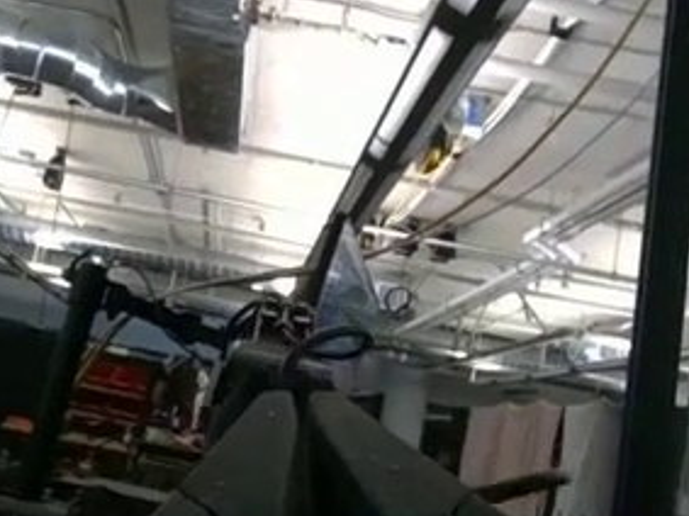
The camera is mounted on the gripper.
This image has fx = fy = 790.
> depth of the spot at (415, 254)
556 cm
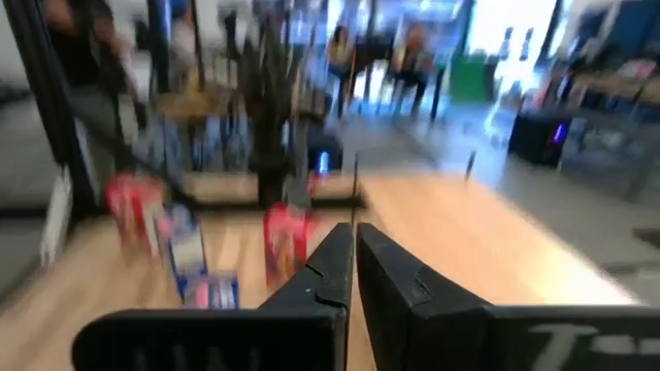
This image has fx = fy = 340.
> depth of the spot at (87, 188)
64 cm
